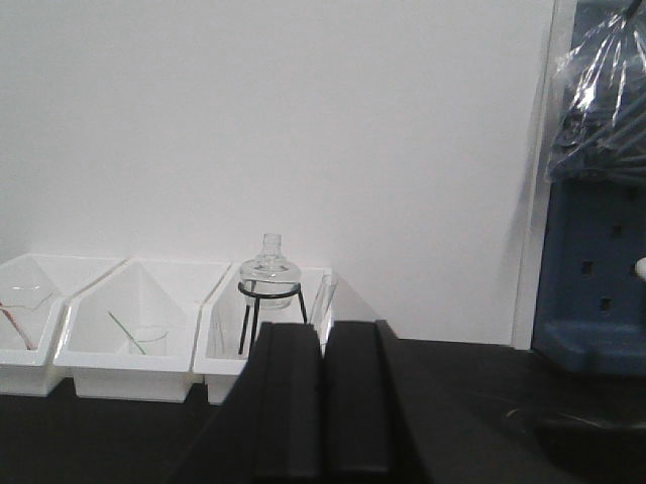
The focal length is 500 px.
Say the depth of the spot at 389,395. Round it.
0.09 m
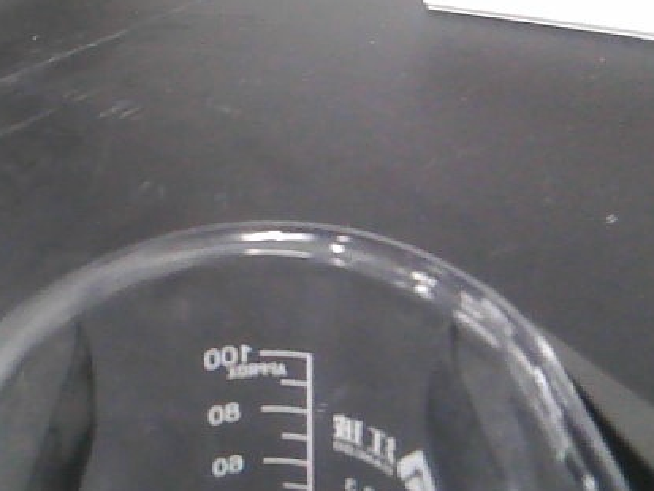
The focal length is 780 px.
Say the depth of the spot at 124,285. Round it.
0.11 m
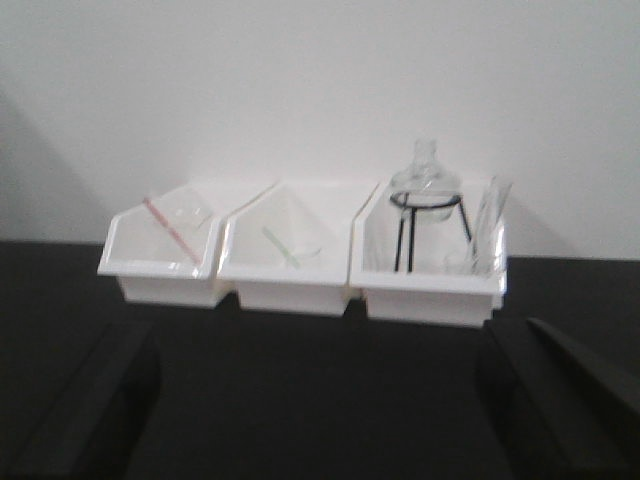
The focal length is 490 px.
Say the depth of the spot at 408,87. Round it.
0.66 m
